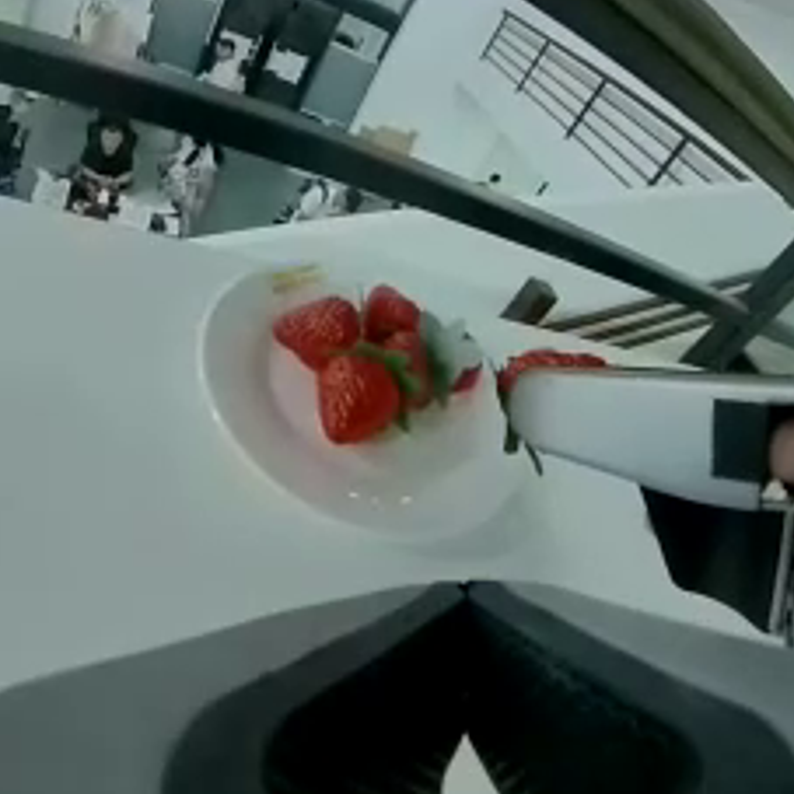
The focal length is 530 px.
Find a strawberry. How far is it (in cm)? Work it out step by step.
Pixel: (355, 390)
Edges: (360, 355), (360, 442)
Apparent size = 442 - 355 = 87 px
Real size ≈ 3.3 cm
Distance from the camera = focal length · real size / apparent size = 530 · 3.3 / 87 = 20.1 cm
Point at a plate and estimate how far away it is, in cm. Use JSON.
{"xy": [442, 477], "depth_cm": 21.8}
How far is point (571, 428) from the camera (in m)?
0.144
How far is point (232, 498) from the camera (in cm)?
16.6
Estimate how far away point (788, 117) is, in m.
0.455
